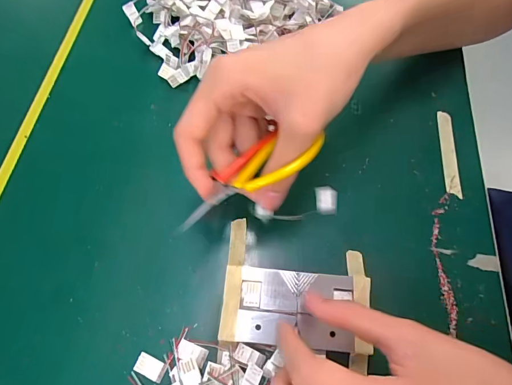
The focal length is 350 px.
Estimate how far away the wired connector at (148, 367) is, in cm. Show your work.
Edges: (136, 360), (163, 375)
Physical size ≈ 2.0 cm
Apparent size = √((163 - 136)² + (375 - 360)²) = 31 px
Distance from the camera = focal length × physical size / apparent size = 350 × 2.0 / 31 = 22.6 cm
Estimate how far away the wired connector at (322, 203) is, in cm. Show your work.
Edges: (253, 213), (337, 198)
Physical size ≈ 6.3 cm
Apparent size = √((337 - 253)² + (213 - 198)²) = 85 px
Distance from the camera = focal length × physical size / apparent size = 350 × 6.3 / 85 = 25.9 cm
